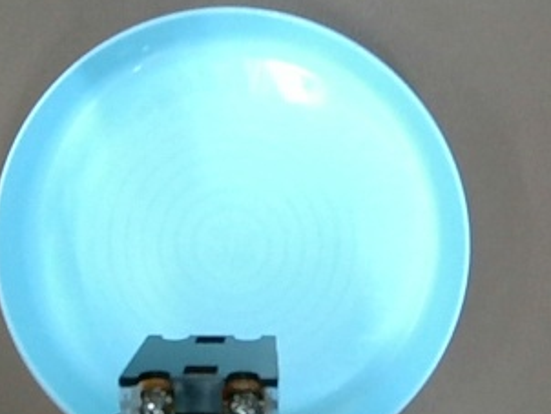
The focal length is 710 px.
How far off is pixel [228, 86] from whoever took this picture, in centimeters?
28.2cm

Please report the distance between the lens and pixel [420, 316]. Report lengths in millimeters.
286mm

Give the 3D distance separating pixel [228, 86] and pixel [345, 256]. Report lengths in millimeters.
83mm

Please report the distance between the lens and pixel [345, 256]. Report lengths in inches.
11.4in

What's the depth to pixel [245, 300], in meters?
0.291m

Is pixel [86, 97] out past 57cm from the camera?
Nope

